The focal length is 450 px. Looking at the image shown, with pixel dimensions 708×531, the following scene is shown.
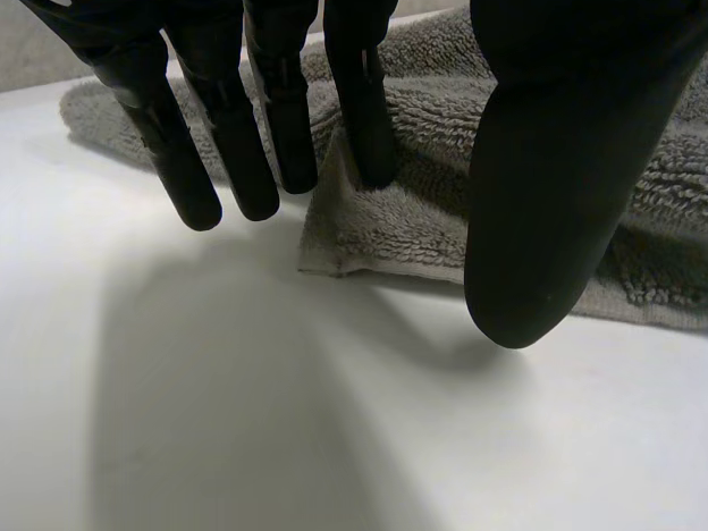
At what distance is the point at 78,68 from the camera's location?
57.4cm

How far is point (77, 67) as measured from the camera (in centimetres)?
57.2

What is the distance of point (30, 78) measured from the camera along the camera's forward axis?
0.554 meters

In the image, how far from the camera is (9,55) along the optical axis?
537mm
